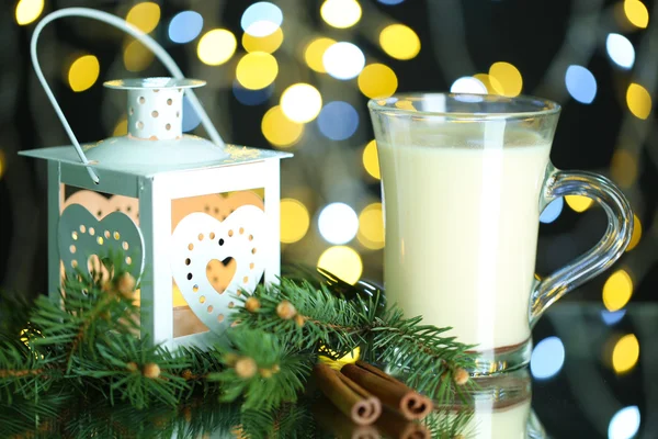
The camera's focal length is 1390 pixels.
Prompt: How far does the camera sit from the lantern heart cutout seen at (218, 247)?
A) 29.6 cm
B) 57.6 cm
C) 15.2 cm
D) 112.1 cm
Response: B) 57.6 cm

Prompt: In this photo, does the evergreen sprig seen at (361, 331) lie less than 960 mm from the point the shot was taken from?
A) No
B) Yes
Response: B) Yes

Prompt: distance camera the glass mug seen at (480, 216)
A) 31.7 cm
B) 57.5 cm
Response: B) 57.5 cm

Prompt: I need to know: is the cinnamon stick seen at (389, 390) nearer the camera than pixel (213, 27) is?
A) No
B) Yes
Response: B) Yes

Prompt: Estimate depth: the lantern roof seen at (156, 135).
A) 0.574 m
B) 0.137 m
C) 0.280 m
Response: A) 0.574 m

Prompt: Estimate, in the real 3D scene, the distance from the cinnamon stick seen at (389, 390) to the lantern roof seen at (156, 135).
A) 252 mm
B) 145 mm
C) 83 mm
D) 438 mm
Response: B) 145 mm

